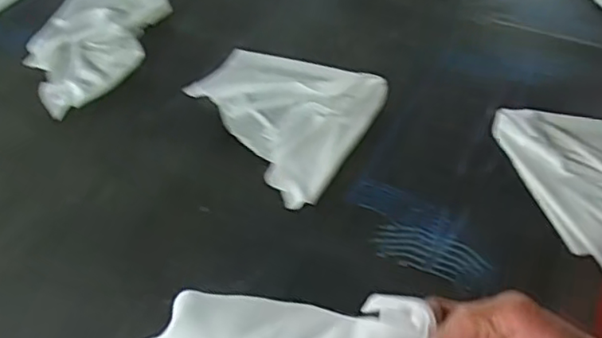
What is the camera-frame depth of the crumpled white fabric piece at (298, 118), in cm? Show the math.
Opposite edges: (233, 50), (339, 169)
True size across the view ≈ 20.7 cm
Size in pixels = √((339 − 233)² + (169 − 50)²) = 159 px
Focal length ≈ 620 px
Distance = focal length × true size ÷ size in pixels = 620 × 20.7 ÷ 159 = 80.7 cm
